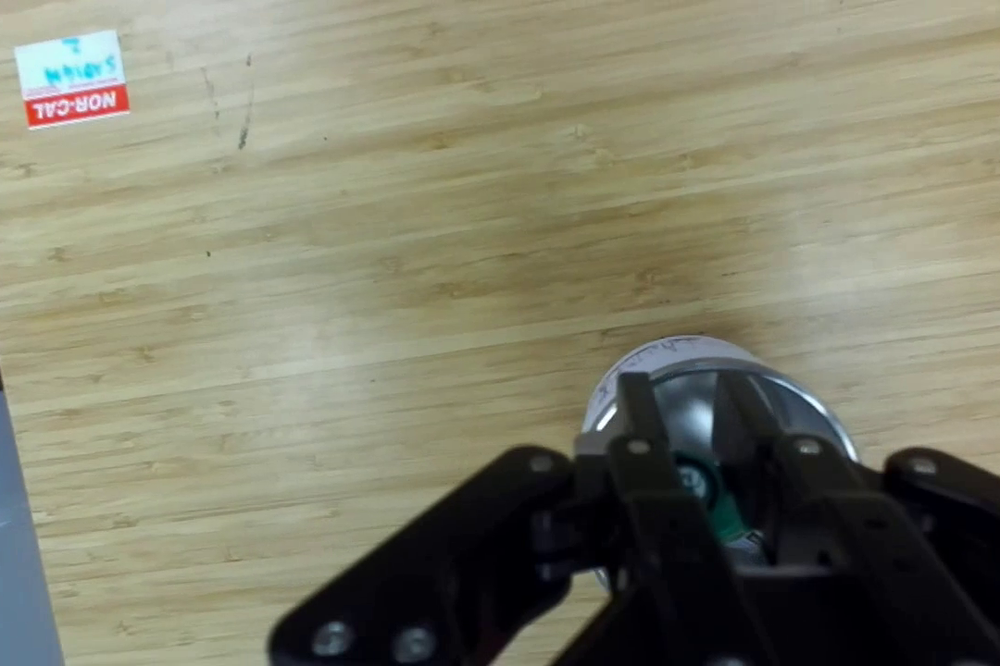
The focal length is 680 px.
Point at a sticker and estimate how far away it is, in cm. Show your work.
Pixel: (74, 82)
Edges: (65, 38), (79, 121)
Span in the image = sqrt((79 - 65)^2 + (121 - 38)^2) = 84 px
True span ≈ 3.6 cm
Distance = focal length * true span / span in the image = 680 * 3.6 / 84 = 29.1 cm
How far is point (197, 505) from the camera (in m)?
0.311
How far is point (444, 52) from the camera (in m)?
0.284
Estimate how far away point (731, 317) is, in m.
0.283
